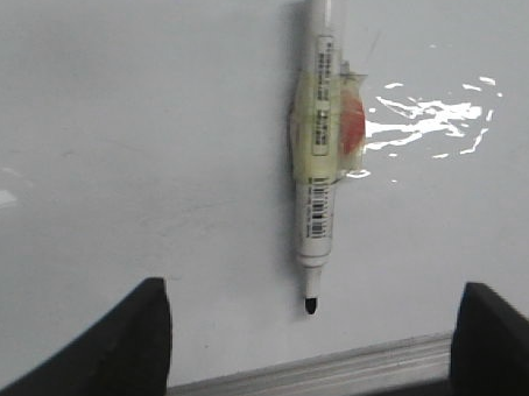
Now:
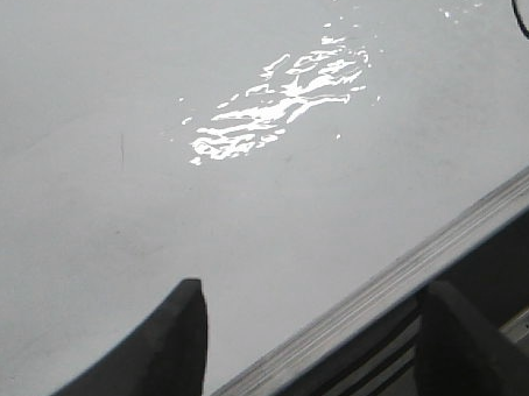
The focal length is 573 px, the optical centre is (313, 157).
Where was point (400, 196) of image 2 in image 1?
out of view
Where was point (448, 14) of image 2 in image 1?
out of view
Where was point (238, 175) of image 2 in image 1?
[476, 128]
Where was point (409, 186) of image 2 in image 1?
out of view
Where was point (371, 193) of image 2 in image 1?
out of view
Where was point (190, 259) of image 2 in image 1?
[391, 195]
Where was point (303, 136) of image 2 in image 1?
out of view
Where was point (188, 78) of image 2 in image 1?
[471, 2]
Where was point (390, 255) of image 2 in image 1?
out of view
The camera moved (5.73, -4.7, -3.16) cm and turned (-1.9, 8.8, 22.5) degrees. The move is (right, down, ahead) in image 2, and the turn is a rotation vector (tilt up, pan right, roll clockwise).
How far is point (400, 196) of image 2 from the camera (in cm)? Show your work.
In image 1: out of view, so can't triangulate
Depth by eye ≈ 30.8 cm
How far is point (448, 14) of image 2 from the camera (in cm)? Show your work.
In image 1: out of view, so can't triangulate
Depth by eye ≈ 30.7 cm
